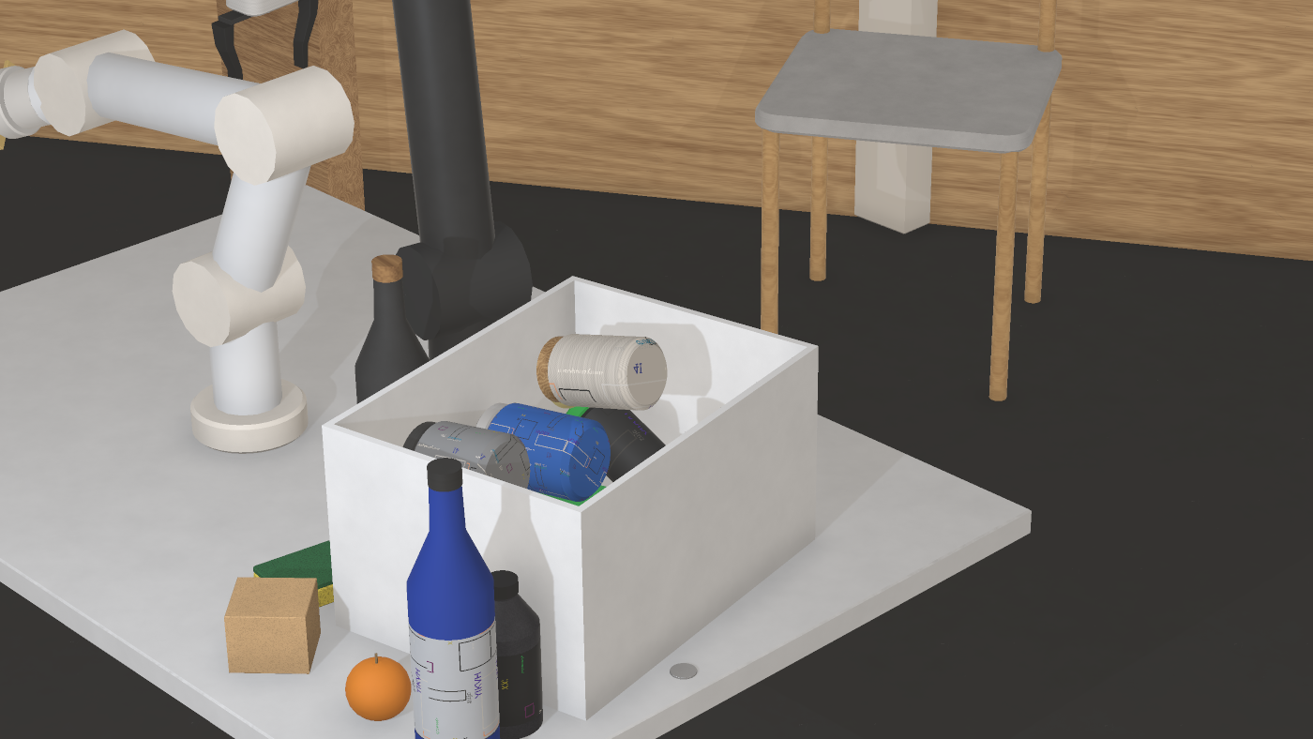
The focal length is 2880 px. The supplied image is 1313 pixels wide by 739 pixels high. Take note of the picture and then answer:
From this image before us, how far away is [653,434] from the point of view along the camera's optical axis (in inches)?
115.63

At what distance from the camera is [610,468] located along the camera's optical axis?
115.16 inches

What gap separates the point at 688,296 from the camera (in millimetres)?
5019

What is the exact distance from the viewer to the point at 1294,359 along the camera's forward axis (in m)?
4.777

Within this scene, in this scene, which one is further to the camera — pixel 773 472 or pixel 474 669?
pixel 773 472

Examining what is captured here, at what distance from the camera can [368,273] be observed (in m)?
3.537

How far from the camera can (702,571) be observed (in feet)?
9.072

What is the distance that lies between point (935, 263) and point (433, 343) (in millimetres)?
2196

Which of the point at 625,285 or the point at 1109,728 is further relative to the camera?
the point at 625,285

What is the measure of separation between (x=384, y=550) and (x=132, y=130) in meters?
3.094

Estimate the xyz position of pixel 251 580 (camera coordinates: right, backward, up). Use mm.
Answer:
(-387, -2761, -202)

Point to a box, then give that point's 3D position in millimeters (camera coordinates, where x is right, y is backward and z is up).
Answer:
(272, 625), at (-360, -2704, -240)

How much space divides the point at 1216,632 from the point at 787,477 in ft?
4.445

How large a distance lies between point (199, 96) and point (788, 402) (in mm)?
714

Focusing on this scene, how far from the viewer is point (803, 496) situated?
2.899m

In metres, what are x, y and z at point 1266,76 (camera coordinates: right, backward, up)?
(1.058, -5.001, 0.508)

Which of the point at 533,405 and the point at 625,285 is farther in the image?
the point at 625,285

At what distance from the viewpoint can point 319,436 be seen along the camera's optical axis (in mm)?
3156
